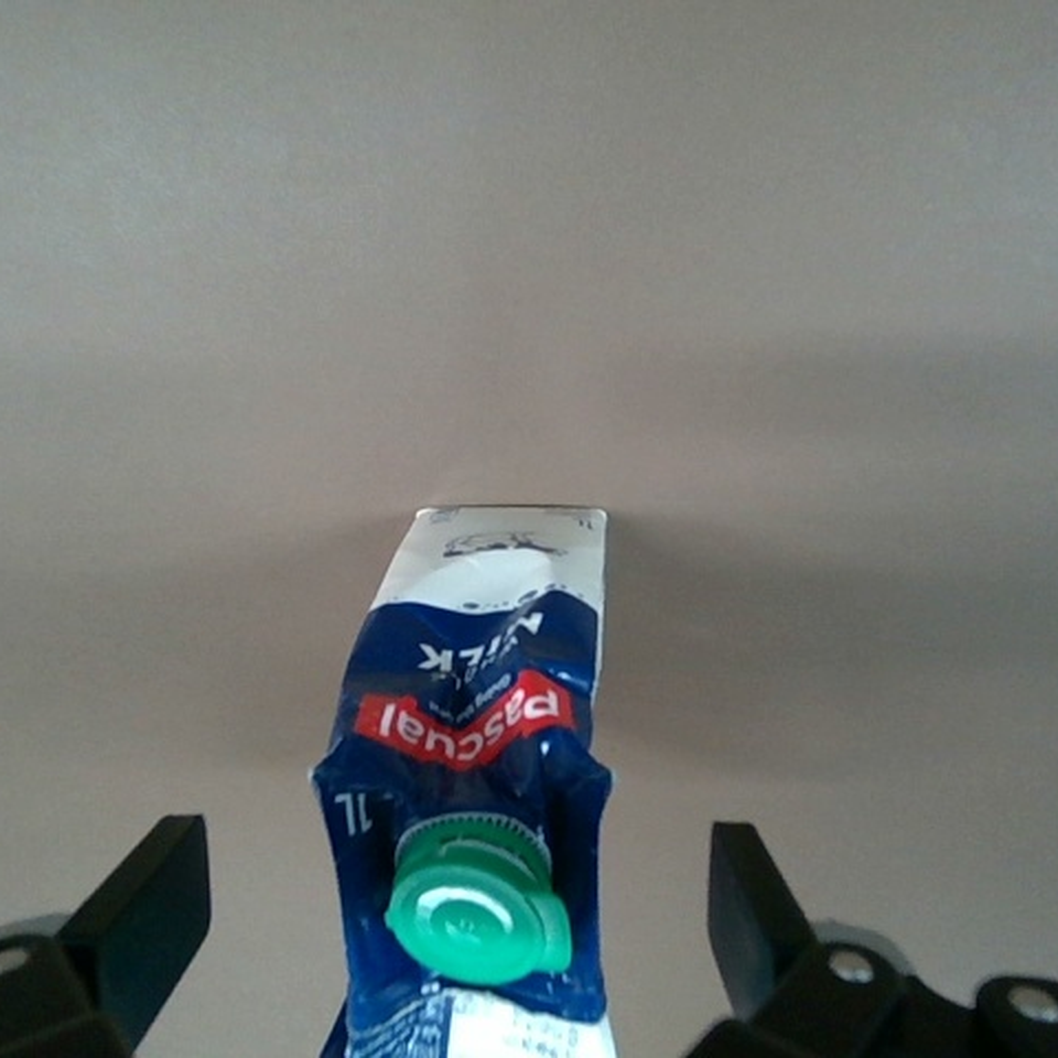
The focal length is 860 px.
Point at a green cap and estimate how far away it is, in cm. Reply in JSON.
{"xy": [477, 913], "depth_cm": 15.3}
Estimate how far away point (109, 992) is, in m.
0.115
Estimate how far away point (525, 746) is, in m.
0.169
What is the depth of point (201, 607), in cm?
35.8
